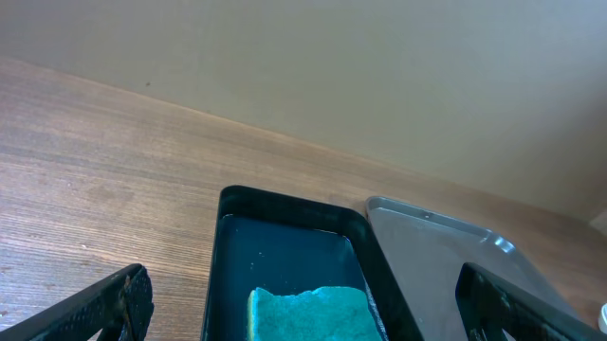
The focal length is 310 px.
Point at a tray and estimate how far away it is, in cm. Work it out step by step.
Position in the image: (296, 245)
Edge pixels: (211, 263), (387, 263)
Size in the image = 387 - 211 = 176 px
Actual size ~ 18.7 cm
Depth = focal length * actual size / size in the image = 310 * 18.7 / 176 = 32.9 cm
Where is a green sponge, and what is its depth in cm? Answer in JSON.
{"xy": [323, 314], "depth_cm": 25.8}
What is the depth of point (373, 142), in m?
0.662
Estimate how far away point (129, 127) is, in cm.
45.2
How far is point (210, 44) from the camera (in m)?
0.517
